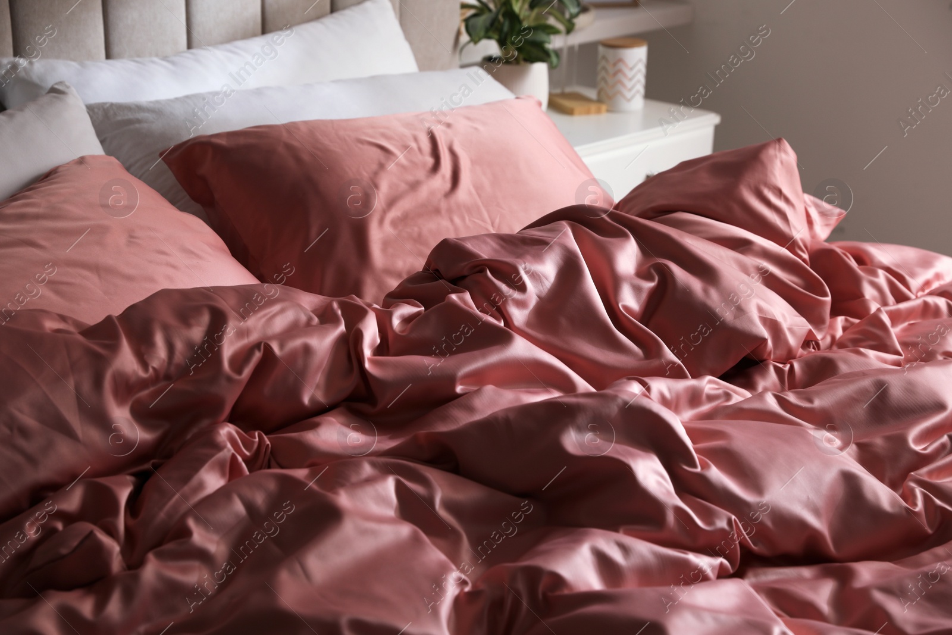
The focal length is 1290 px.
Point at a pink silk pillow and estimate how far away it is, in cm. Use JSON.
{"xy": [378, 190], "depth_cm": 194.0}
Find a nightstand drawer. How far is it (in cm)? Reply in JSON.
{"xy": [638, 140], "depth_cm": 260.1}
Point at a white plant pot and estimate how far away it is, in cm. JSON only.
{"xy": [522, 78], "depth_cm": 261.8}
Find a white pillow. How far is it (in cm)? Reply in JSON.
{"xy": [273, 106], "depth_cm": 206.2}
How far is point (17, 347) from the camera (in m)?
1.55
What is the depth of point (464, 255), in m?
1.78
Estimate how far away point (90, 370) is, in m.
1.56
